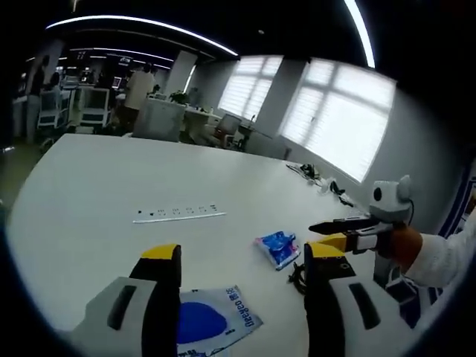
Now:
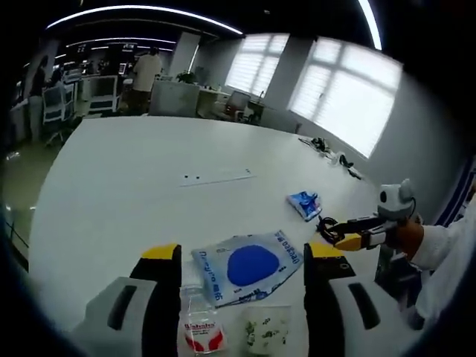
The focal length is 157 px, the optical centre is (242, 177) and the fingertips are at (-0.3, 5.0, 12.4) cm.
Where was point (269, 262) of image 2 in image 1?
[215, 323]
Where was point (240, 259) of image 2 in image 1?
[183, 315]
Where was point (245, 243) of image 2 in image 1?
[187, 299]
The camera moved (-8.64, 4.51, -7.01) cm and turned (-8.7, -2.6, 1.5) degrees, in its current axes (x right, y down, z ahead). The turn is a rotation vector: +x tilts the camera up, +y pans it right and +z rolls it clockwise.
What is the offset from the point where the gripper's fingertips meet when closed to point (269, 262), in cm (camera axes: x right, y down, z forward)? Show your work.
Match in image 1: (215, 323)
Lens distortion: too large to triangulate
Estimated depth ~ 27.5 cm
Right of the camera ~ 5.4 cm
Down from the camera ~ 17.1 cm
From the fingertips = (right, down, depth) - fingertips = (5.4, 17.1, 27.5) - (-0.3, 5.0, 12.4) = (5.7, 12.1, 15.1) cm
Would closing now pinch that exact spot? no
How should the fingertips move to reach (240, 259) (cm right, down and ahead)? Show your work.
Match in image 1: (183, 315)
Lens distortion: too large to triangulate
Estimated depth ~ 26.2 cm
Right of the camera ~ -0.3 cm
Down from the camera ~ 15.4 cm
From the fingertips = (right, down, depth) - fingertips = (-0.3, 15.4, 26.2) - (-0.3, 5.0, 12.4) = (0.0, 10.4, 13.8) cm
Would closing now pinch that exact spot? no
